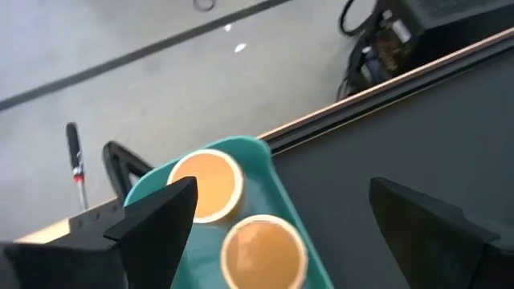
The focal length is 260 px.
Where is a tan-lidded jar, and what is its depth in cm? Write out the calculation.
Pixel: (265, 255)
Opposite edges: (221, 252), (307, 252)
Apparent size = 307 - 221 = 86 px
Actual size ≈ 6.1 cm
Depth = focal length * actual size / apparent size = 260 * 6.1 / 86 = 18.4 cm
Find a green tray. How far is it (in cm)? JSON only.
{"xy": [198, 275], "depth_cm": 27.9}
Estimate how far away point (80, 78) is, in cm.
148.7
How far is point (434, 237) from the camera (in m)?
0.07
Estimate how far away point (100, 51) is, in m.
1.55
